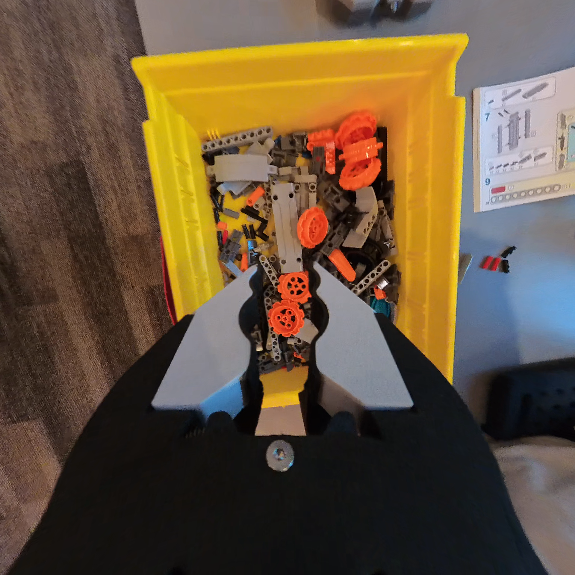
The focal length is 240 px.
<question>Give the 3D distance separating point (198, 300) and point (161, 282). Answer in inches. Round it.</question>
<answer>It's about 34 in.</answer>
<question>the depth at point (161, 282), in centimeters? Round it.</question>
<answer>About 97 cm from the camera.</answer>
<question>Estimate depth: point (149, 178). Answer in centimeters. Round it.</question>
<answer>90 cm or so.</answer>
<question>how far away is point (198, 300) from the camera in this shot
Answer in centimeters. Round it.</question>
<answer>Its depth is about 21 cm.</answer>
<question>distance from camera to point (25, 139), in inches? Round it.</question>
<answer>Its depth is about 34 in.</answer>
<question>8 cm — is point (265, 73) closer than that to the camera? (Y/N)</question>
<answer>N.</answer>
